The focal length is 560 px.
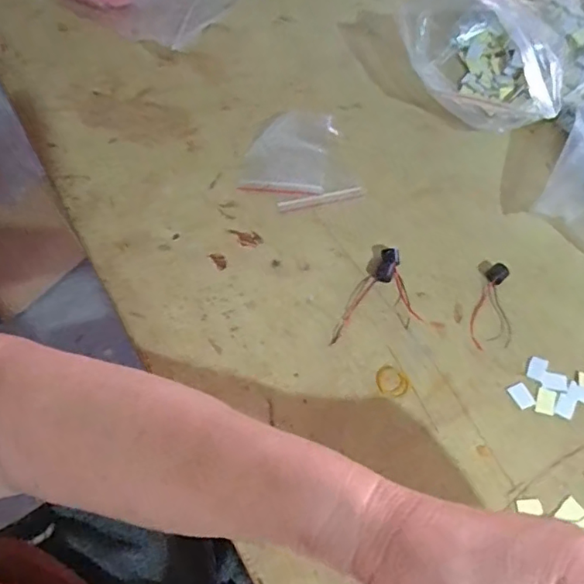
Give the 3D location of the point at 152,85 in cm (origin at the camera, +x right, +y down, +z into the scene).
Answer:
(-11.3, -16.6, 45.0)

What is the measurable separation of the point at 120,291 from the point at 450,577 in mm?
259

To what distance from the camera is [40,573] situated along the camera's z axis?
405 millimetres

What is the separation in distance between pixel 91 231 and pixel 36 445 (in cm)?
15.7

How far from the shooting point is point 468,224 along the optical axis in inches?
15.45

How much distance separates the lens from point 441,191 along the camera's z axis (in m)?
0.406

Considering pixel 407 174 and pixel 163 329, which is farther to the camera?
pixel 407 174

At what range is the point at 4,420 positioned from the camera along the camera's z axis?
0.291 m

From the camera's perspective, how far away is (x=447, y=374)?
34.0 cm

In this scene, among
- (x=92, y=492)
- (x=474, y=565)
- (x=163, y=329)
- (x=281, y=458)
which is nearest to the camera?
(x=474, y=565)

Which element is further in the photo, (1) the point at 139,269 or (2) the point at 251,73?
(2) the point at 251,73

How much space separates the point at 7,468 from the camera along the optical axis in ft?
0.958

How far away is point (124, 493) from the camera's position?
0.272m

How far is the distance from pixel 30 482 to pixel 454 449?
0.232 m

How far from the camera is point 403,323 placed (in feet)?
1.166

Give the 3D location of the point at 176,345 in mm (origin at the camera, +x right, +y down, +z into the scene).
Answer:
(-72, 33, 349)

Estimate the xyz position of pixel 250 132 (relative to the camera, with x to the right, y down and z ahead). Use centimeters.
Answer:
(-3.2, -12.2, 43.0)

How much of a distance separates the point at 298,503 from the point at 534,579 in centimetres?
9.1

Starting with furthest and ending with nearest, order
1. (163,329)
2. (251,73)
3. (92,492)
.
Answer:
(251,73)
(163,329)
(92,492)

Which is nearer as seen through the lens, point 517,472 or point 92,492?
point 92,492

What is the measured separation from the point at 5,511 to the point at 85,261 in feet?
2.460

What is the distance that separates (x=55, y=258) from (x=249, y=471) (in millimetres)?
1004

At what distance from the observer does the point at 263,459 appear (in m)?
0.243
